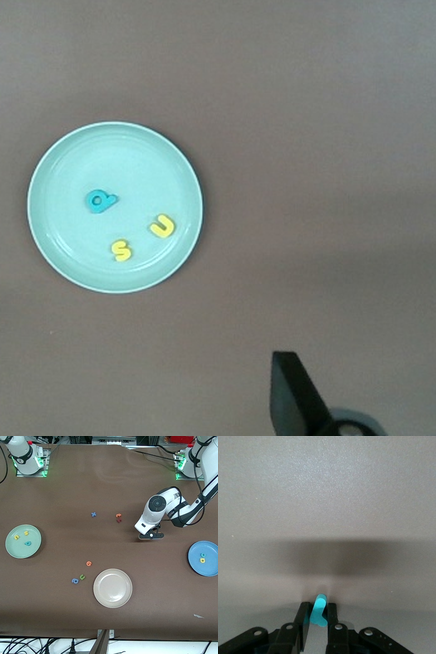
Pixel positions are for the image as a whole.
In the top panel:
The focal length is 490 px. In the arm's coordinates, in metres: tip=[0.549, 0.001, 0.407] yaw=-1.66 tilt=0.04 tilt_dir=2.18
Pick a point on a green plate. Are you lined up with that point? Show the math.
Green plate: pixel (74, 157)
Spot straight below the gripper: (163, 188)
Offset right in the picture ≈ -0.101 m
Offset up in the picture ≈ 0.037 m
Picture right, in the arm's axes = (cos(yaw), sin(yaw)) = (cos(-1.66), sin(-1.66)) = (-0.089, -0.996)
Picture up, in the arm's axes = (-sin(yaw), cos(yaw)) = (0.996, -0.089)
Move = offset right × picture right + offset up × picture up = -0.101 × (-0.089, -0.996) + 0.037 × (0.996, -0.089) = (0.046, 0.097) m
Target = tip + move = (0.549, 0.001) + (0.046, 0.097) = (0.595, 0.098) m
Length of the move = √(0.046² + 0.097²) = 0.107 m
Lined up (within 0.02 m)? 0.107 ≥ 0.02, so no
